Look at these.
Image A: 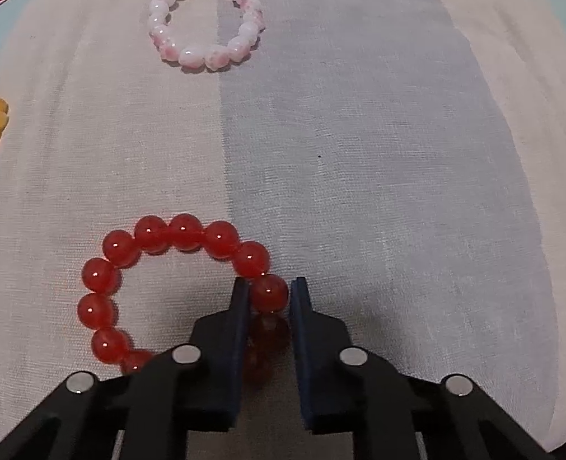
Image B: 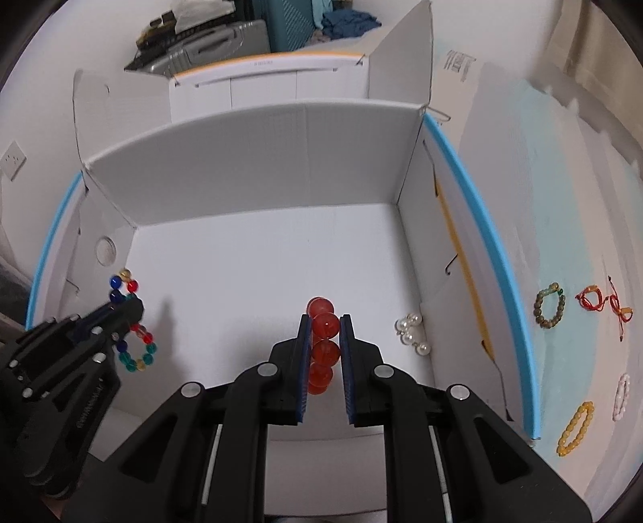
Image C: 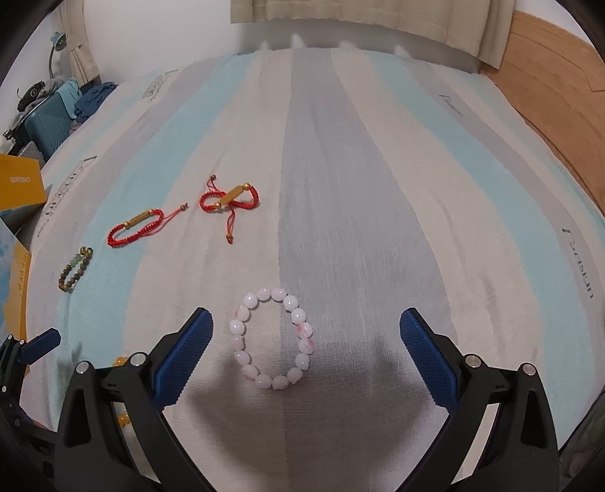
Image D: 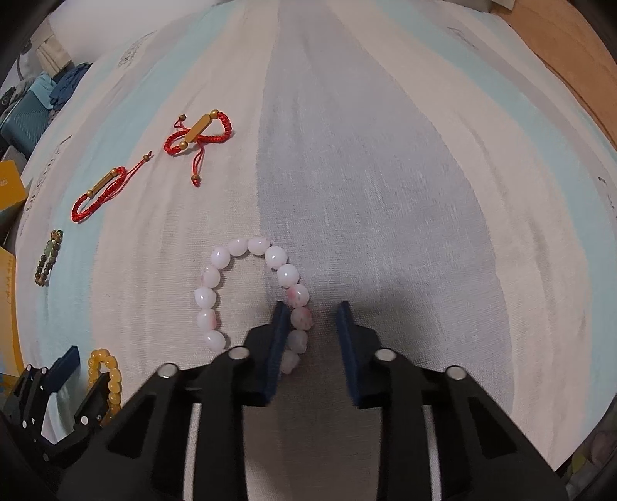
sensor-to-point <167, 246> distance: 5.4 inches
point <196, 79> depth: 9.5 inches
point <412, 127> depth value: 6.7 inches
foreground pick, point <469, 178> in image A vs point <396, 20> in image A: point <469, 178> in image A
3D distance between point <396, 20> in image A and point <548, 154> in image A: 4.7 inches
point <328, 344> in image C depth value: 6.5 inches
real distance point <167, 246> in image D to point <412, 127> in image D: 8.3 inches
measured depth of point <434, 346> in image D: 4.4 inches
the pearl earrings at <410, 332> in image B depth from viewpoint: 7.8 inches
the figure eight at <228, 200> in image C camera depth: 9.0 inches
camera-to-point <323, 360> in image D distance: 4.4 inches
